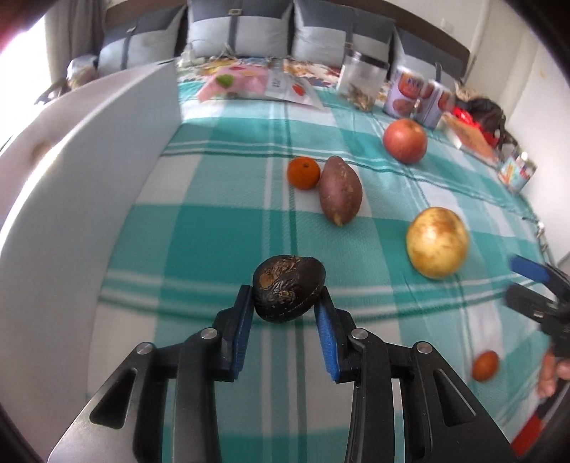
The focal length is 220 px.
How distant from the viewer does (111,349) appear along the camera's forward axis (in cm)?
10.7

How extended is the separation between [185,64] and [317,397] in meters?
1.175

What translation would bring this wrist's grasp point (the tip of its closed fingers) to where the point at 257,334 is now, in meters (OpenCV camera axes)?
(-0.016, 0.030, 0.004)

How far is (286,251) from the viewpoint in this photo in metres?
0.171

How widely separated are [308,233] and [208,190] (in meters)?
0.101

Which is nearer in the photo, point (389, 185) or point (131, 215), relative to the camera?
point (131, 215)

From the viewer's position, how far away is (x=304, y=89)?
330mm

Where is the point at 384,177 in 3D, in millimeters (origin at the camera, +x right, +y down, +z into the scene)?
(125, -72, 242)

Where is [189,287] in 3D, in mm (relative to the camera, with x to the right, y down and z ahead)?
(-67, 37, 144)

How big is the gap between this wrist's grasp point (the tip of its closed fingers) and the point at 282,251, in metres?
0.046

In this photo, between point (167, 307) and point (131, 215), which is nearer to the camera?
point (167, 307)

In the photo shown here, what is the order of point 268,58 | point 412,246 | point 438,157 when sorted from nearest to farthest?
point 412,246
point 438,157
point 268,58

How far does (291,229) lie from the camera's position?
18.3cm

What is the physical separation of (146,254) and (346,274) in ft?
0.527

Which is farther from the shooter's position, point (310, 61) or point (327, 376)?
point (310, 61)

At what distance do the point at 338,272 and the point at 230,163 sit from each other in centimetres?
15.6

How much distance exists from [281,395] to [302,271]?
8.4 cm

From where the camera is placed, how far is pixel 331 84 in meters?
0.657

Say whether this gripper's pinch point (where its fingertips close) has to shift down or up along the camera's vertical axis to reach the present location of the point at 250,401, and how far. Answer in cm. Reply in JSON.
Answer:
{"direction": "down", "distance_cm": 6.9}

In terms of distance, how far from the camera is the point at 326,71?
793 mm

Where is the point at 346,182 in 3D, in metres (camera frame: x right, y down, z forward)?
(0.052, -0.044, 0.172)

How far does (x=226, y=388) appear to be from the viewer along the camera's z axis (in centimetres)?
11.1

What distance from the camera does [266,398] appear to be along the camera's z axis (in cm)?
11.0

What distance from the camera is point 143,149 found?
0.586ft

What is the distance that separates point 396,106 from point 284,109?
251mm

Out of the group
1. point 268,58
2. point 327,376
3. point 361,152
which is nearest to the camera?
point 327,376

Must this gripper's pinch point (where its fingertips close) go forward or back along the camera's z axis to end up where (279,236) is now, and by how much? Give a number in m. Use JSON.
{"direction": "forward", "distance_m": 0.048}
